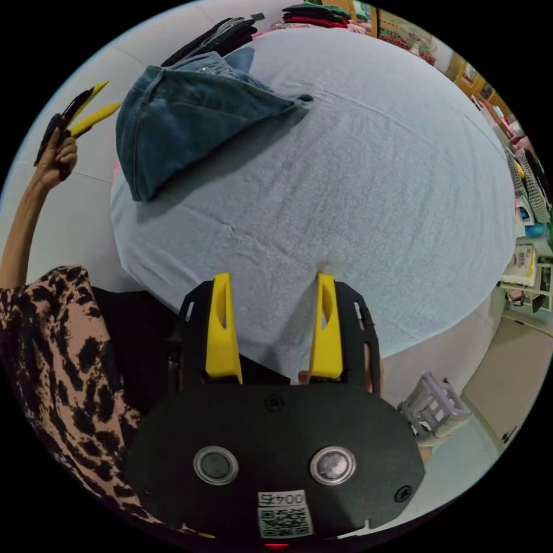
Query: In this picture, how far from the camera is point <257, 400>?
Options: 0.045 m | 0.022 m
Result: 0.045 m
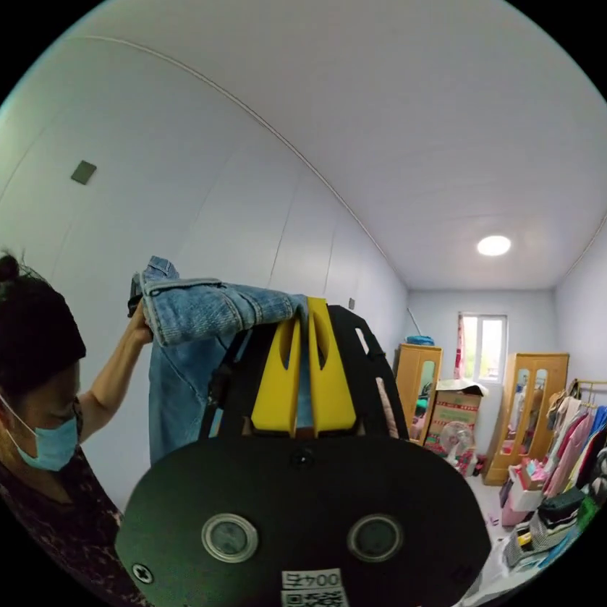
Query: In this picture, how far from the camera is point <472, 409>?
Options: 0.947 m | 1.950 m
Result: 1.950 m
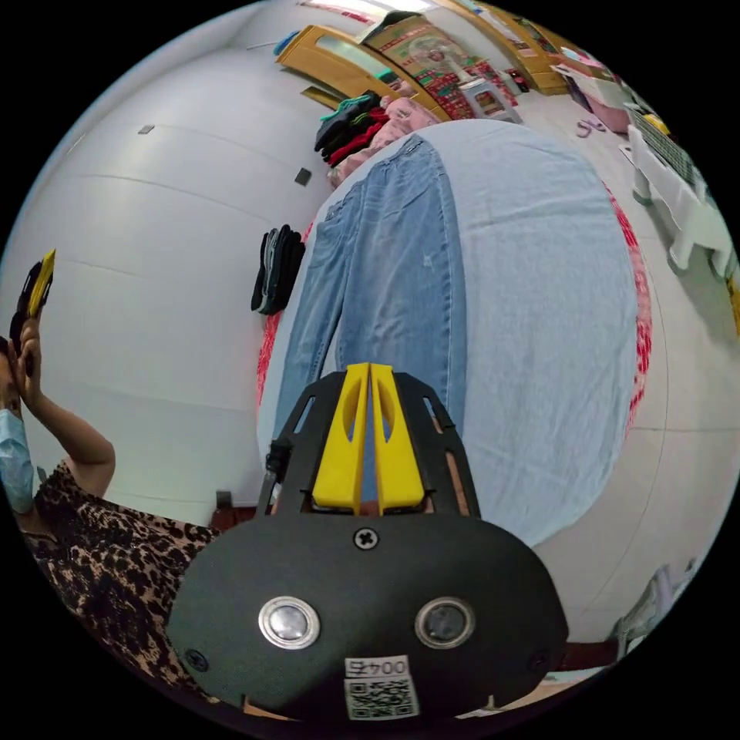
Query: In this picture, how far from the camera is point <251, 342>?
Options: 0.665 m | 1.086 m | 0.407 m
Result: 1.086 m
